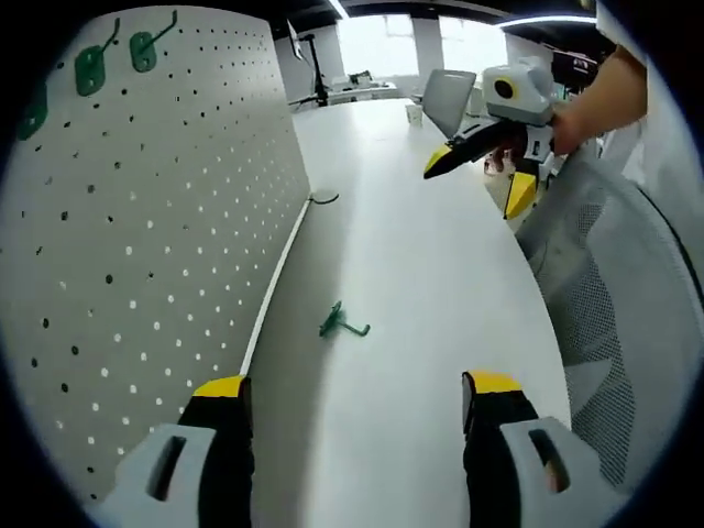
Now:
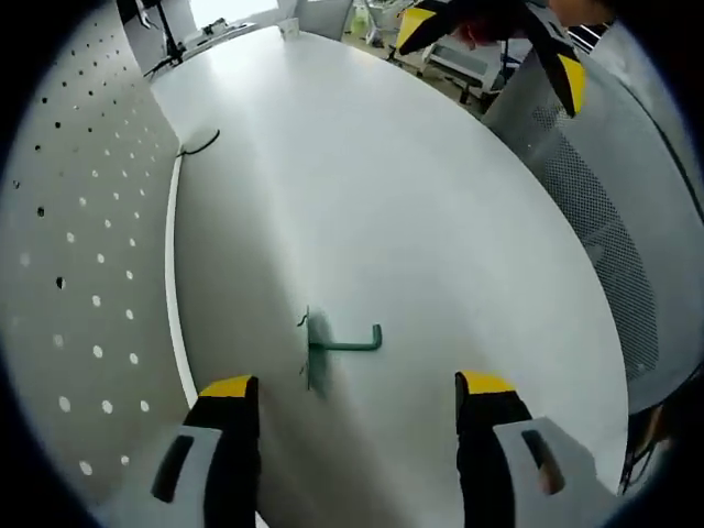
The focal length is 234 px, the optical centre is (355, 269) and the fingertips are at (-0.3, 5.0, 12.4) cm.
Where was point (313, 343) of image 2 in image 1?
[332, 317]
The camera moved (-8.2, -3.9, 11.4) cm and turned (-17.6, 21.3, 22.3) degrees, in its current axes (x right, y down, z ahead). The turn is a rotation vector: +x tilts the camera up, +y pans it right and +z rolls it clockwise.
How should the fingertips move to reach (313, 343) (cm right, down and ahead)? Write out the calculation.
Same point in image 1: (332, 317)
Lens distortion: small
Without the rotation = (332, 317) rotated by (17.6, -21.3, -22.3) degrees = (248, 270)
Parallax in y = 270 - 343 = -73 px
Pixels from centre = 270 - 269 = 1 px
Depth = (focal length * move down - pixels from centre * move ahead) / parallax = (234 * (-3.9) - 1 * 11.4) / (-73) = (-912.6 - 11.4) / (-73) = -924 / (-73) = 12.7 cm
Right of the camera ~ -2.4 cm
Down from the camera ~ 4.3 cm
Offset = (right, down, depth) - fingertips = (-2.4, 4.3, 12.7) - (-0.3, 5.0, 12.4) = (-2.1, -0.7, 0.3) cm
Between the fingers? maybe
